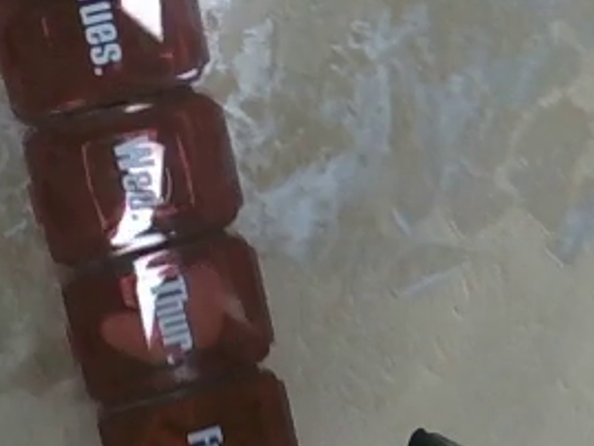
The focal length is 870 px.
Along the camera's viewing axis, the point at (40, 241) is 7.3 inches out.
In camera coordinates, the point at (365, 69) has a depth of 8.2 inches.
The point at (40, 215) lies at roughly 6.4 inches from the camera.
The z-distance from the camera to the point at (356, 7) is 8.2 inches.
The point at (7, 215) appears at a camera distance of 7.2 inches.
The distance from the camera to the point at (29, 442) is 7.3 inches.
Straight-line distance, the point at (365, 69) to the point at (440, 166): 1.1 inches.
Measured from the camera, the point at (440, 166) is 8.5 inches away.
